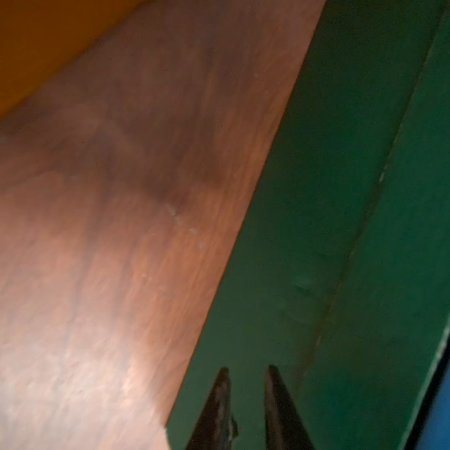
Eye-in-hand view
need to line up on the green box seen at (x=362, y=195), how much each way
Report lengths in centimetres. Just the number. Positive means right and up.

[4.7, 5.2]

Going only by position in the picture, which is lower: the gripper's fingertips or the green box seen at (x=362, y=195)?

the gripper's fingertips

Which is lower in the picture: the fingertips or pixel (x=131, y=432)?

pixel (x=131, y=432)

